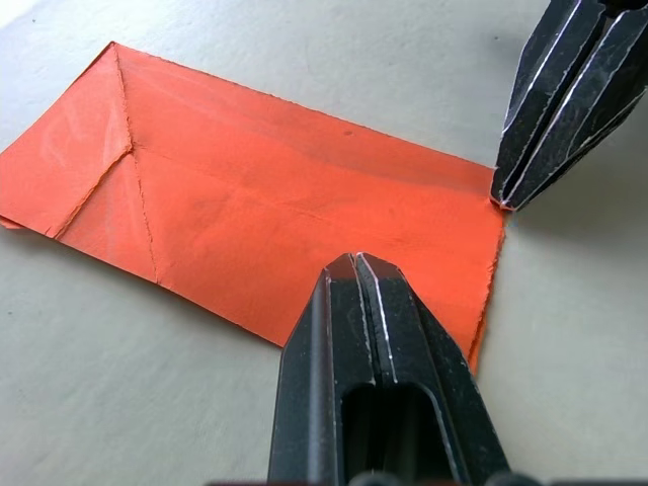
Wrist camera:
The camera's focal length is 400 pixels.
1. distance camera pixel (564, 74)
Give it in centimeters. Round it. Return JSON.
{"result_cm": 10}
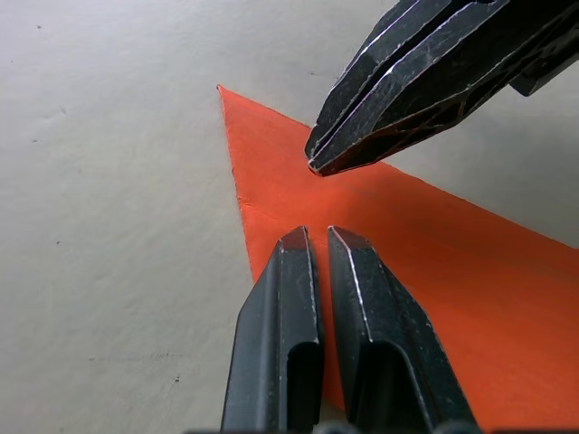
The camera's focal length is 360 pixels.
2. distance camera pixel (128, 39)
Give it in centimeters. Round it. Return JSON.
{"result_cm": 15}
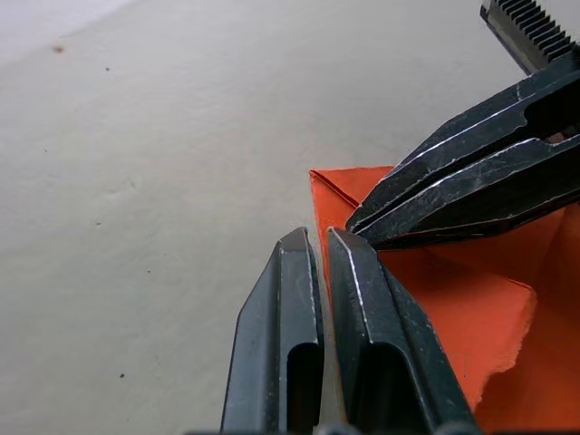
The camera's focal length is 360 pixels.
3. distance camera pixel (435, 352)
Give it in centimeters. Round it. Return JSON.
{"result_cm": 6}
